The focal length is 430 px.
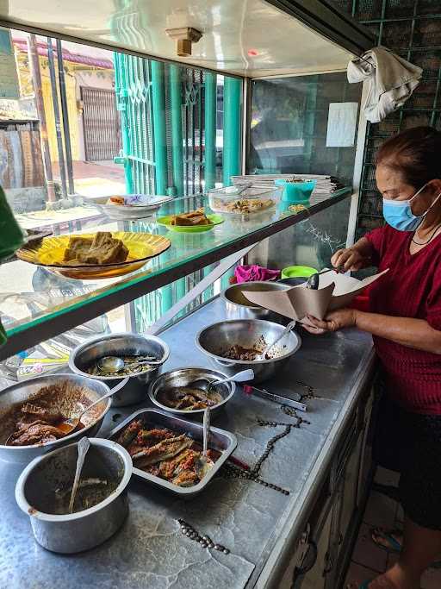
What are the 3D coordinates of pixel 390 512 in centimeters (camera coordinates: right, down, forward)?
(88, 113, 225)

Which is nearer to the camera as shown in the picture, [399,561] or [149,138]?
[399,561]

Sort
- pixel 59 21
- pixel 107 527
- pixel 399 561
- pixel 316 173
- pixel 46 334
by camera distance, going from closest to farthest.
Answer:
pixel 46 334
pixel 107 527
pixel 59 21
pixel 399 561
pixel 316 173

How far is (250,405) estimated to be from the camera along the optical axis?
4.81 feet

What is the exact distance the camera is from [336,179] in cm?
261

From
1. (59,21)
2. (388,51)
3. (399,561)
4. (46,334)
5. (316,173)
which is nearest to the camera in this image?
(46,334)

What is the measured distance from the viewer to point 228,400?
54.7 inches

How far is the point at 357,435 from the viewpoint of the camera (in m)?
1.71

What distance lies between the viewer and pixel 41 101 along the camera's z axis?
6.91 ft

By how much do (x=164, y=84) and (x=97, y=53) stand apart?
2.33 ft

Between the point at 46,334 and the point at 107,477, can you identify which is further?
the point at 107,477

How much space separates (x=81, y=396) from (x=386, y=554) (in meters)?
1.67

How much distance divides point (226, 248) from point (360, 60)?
1.41m

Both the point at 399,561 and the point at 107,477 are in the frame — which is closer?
the point at 107,477

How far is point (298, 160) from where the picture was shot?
2775 mm

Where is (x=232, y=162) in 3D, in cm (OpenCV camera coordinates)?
(8, -88, 288)

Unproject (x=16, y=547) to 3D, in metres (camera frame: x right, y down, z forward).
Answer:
(-0.44, 0.54, 0.93)

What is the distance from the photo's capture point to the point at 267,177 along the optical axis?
2506 millimetres

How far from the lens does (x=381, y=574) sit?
1824 mm

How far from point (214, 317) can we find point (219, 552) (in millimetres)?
1293

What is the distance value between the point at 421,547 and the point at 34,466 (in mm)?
1433

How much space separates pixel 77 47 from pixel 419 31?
188cm

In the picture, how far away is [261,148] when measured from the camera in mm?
2836
